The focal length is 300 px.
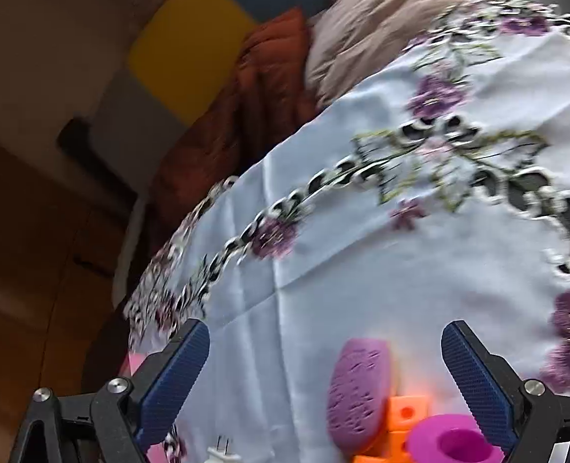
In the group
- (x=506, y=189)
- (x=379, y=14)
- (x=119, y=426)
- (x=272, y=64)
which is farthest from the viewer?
(x=272, y=64)

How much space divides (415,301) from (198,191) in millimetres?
554

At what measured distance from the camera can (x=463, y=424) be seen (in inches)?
4.28

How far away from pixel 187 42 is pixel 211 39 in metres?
0.074

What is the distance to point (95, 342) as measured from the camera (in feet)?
2.571

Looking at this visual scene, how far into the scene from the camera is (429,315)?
16.6 cm

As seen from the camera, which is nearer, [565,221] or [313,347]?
[565,221]

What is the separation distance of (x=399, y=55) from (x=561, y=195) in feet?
0.989

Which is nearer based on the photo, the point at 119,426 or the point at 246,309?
the point at 119,426

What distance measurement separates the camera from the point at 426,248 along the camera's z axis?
0.188m

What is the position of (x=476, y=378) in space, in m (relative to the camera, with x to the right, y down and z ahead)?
(0.057, 0.045, 0.071)

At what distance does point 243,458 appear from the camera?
0.205 metres

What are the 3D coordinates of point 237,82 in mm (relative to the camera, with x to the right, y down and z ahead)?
(-115, -332, 622)

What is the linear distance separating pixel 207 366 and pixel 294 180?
22.2 cm

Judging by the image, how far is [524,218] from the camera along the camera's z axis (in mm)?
143

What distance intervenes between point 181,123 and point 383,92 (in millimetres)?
763

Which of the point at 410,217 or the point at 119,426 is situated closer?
the point at 119,426

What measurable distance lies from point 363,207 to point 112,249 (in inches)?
59.04

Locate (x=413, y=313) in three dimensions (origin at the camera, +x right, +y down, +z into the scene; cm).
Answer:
(8.0, 5.2, 17.5)

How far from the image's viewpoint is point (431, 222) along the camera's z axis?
0.193m

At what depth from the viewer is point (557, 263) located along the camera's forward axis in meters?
0.117

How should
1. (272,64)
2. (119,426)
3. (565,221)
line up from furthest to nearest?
1. (272,64)
2. (565,221)
3. (119,426)

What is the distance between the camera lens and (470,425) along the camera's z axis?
0.106 metres
